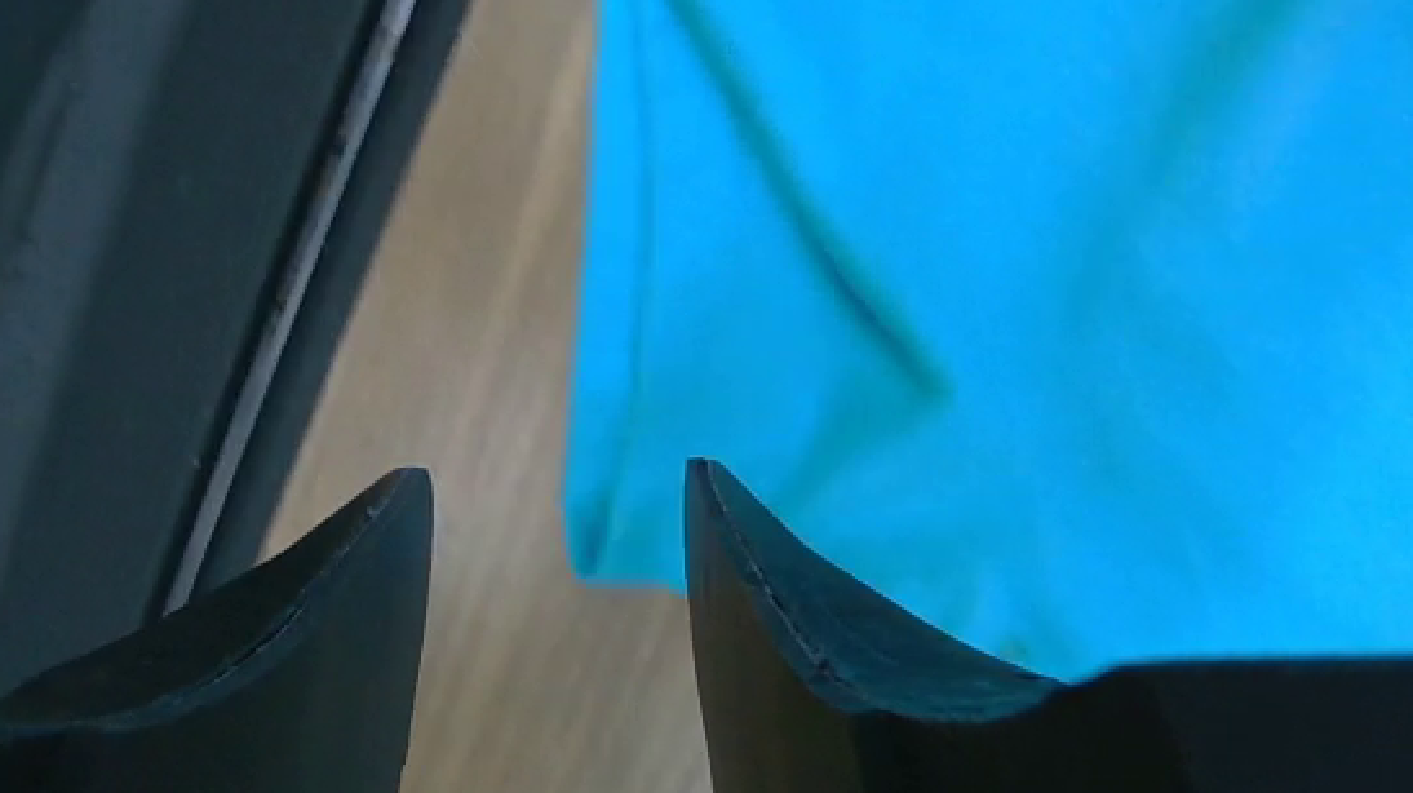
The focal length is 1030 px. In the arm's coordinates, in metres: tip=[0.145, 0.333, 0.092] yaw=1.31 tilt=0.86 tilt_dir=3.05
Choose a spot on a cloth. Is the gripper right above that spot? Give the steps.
Cloth: at (1003, 195)
Spot straight below the gripper: (629, 442)
Error right in the picture ≈ 0.073 m
Error up in the picture ≈ 0.047 m
Picture right, in the arm's axes = (cos(yaw), sin(yaw)) = (cos(1.31), sin(1.31)) = (0.258, 0.966)
Picture up, in the arm's axes = (-sin(yaw), cos(yaw)) = (-0.966, 0.258)
Move = error right × picture right + error up × picture up = 0.073 × (0.258, 0.966) + 0.047 × (-0.966, 0.258) = (-0.027, 0.083) m
New position = tip + move = (0.145, 0.333) + (-0.027, 0.083) = (0.118, 0.416) m
Length of the move = √((-0.027)² + 0.083²) = 0.087 m
Lined up (within 0.02 m)? 0.087 ≥ 0.02, so no
